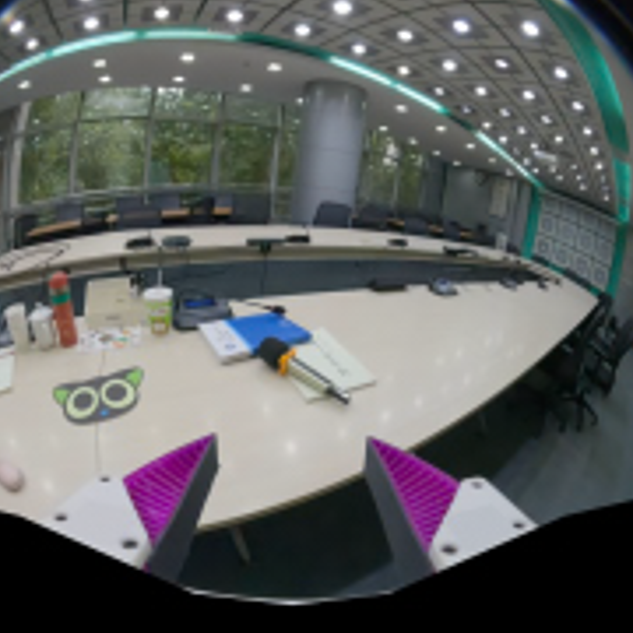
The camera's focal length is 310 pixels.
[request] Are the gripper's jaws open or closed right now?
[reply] The gripper is open, with a wide gap between its two jaws.
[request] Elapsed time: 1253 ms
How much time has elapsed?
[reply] 1253 ms
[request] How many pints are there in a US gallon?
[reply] 8 pints
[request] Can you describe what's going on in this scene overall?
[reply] This is a wide fisheye view of a large conference room with long pale tables, rows of ceiling lights and tall windows looking out on trees. On the nearest table are papers, a blue item, a microphone-like object, some bottles and a cat-face shape with big round eyes. No people are visible.
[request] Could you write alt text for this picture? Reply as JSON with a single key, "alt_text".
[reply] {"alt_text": "Fisheye view of a conference room with long pale tables, a microphone resting on papers, and two purple-lined gripper fingers in the foreground."}
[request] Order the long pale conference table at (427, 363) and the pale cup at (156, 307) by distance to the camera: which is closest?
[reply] pale cup
